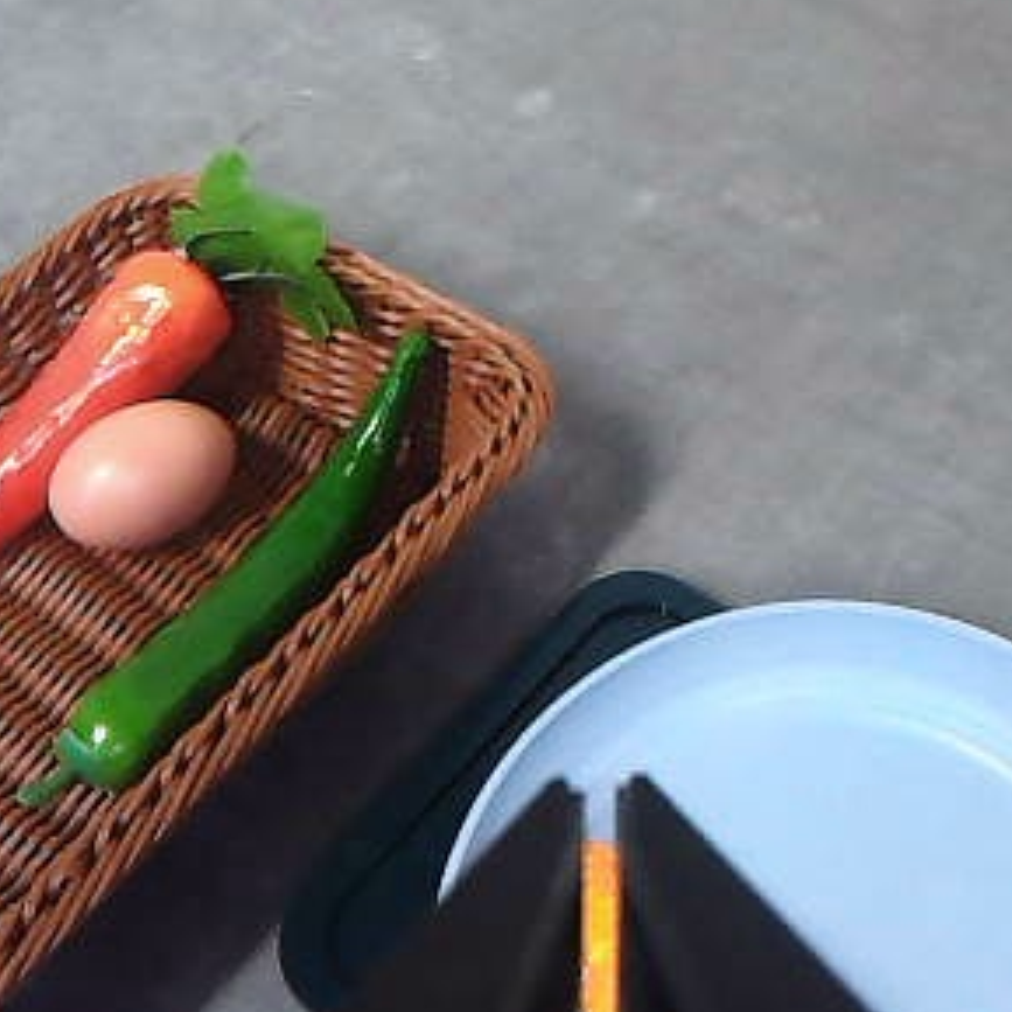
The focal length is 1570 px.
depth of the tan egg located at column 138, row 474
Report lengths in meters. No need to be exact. approx. 0.49 meters
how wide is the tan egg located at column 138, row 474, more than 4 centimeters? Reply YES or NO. YES
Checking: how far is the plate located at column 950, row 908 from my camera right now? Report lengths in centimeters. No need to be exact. approx. 41 centimeters
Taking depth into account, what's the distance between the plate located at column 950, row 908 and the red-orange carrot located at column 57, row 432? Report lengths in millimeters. approx. 302 millimeters
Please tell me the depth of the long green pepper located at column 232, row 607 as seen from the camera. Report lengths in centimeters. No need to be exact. approx. 46 centimeters
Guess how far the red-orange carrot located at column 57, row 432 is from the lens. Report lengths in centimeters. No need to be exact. approx. 50 centimeters
